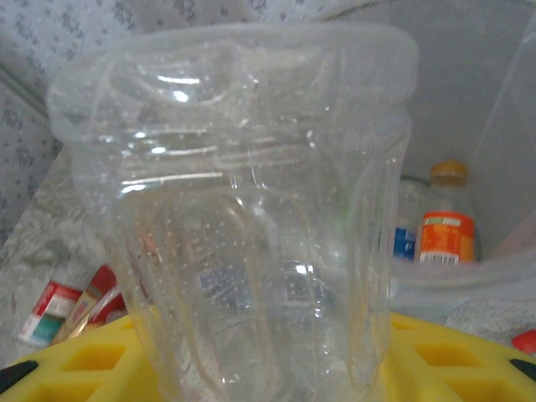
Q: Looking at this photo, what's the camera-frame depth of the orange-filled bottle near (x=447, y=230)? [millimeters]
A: Around 347 mm.
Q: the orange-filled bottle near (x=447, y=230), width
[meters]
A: Looks like 0.055 m.
